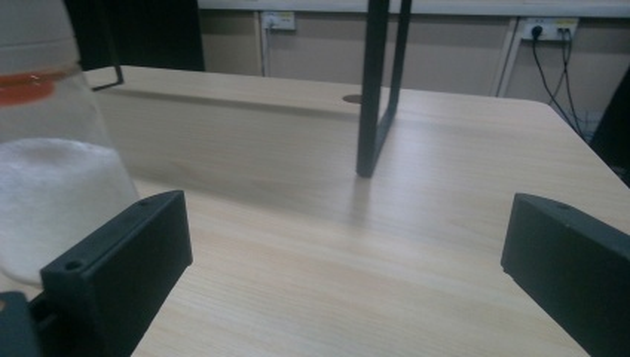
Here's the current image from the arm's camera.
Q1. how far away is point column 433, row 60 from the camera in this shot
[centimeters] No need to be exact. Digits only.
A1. 145

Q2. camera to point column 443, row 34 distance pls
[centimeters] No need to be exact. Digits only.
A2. 139

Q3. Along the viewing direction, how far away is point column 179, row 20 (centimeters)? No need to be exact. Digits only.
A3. 144

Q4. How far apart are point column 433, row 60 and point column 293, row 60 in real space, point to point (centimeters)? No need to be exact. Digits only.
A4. 71

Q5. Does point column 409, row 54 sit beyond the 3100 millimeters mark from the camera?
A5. Nope.

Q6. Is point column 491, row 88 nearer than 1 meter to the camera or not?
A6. Nope.

